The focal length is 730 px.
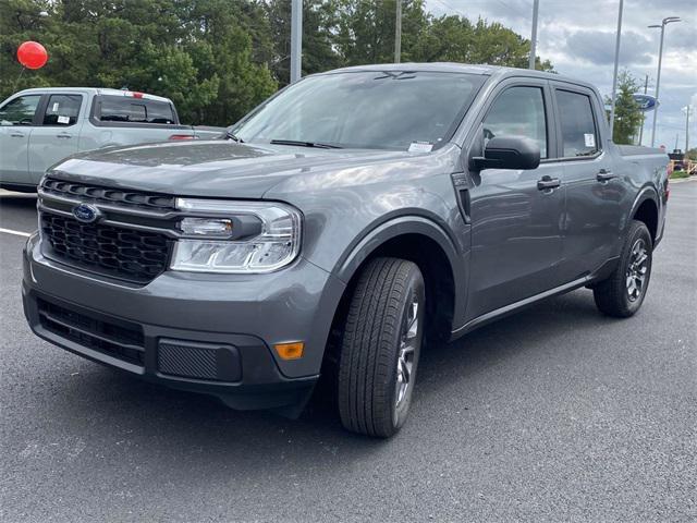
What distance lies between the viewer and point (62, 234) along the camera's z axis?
320 cm

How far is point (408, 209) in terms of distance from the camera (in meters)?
3.26

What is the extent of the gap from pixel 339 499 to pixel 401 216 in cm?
122

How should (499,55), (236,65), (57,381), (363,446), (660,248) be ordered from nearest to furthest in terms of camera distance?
1. (363,446)
2. (57,381)
3. (660,248)
4. (236,65)
5. (499,55)

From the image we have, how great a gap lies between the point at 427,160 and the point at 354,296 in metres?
0.83

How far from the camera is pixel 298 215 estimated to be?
9.14 feet

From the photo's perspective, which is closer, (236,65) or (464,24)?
(236,65)

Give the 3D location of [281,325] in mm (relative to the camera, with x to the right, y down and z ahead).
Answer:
(-249, 237, 2715)

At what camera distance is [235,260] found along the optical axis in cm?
274

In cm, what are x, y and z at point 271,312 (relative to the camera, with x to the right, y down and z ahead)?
(-28, 19, 269)

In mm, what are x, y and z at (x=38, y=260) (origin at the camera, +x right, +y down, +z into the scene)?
(-1379, -2, 3244)

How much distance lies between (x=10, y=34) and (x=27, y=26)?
1.72m

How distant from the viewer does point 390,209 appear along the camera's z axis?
3.15 metres

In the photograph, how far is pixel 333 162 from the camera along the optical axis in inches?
125

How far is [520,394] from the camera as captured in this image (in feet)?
13.2

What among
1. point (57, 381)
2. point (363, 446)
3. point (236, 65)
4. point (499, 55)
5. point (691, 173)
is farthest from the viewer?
point (499, 55)

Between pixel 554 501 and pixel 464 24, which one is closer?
pixel 554 501

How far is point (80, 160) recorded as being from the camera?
326 centimetres

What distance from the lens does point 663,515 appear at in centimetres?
279

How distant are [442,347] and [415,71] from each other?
5.86ft

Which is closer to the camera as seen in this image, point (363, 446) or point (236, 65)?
point (363, 446)

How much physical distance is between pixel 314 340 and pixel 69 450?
1191mm

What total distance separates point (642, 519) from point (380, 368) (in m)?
1.15
